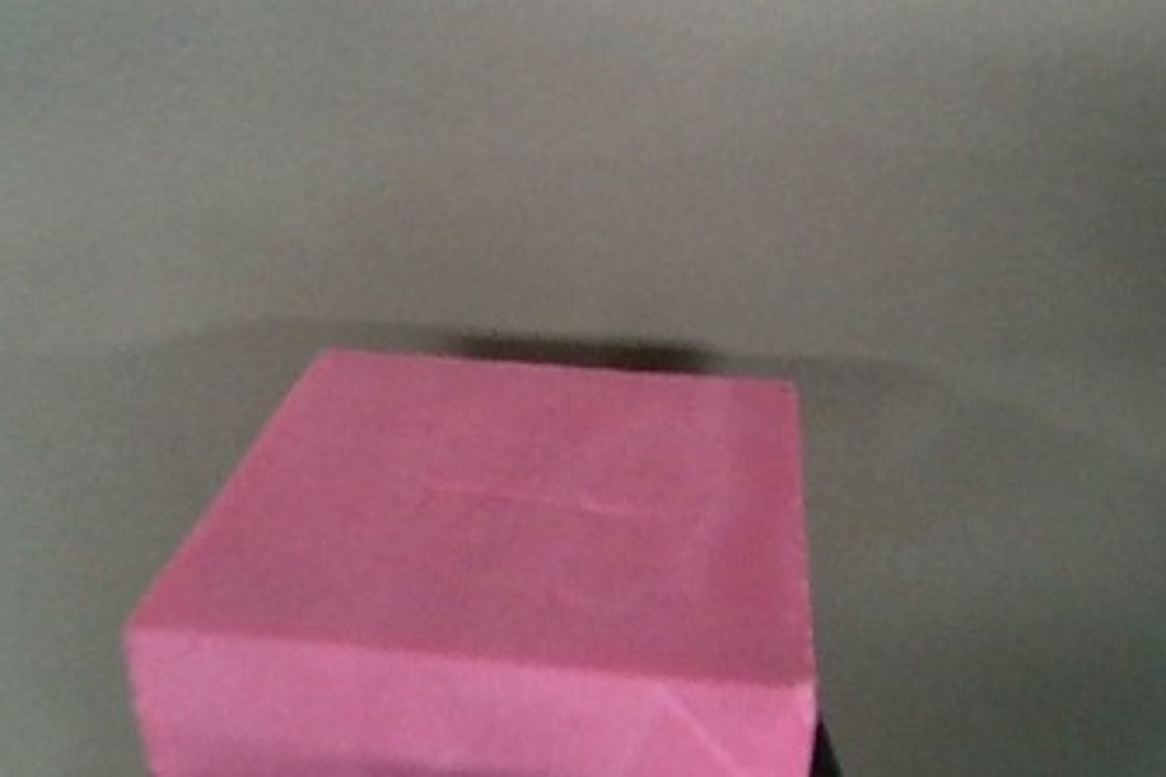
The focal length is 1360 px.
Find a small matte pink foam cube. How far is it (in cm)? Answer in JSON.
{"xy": [470, 652], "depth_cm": 11.3}
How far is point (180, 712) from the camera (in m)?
0.119
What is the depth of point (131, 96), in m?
0.177
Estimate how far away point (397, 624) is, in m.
0.116
